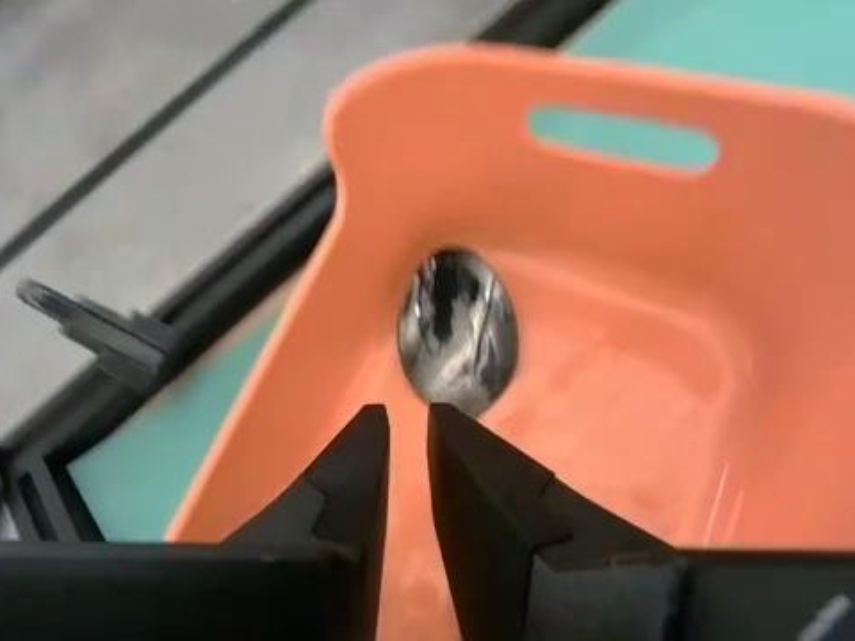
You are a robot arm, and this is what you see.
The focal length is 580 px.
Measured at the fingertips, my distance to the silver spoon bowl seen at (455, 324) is 77 mm.
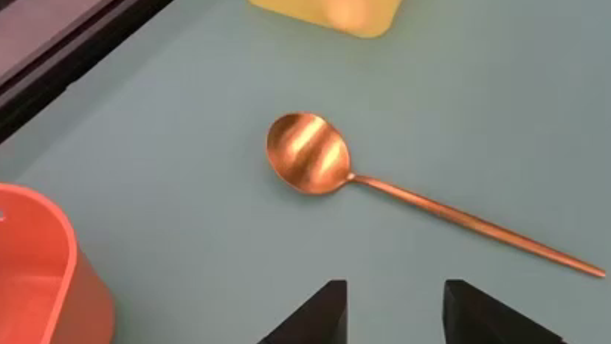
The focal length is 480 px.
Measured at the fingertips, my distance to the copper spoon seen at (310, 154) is 170 mm.
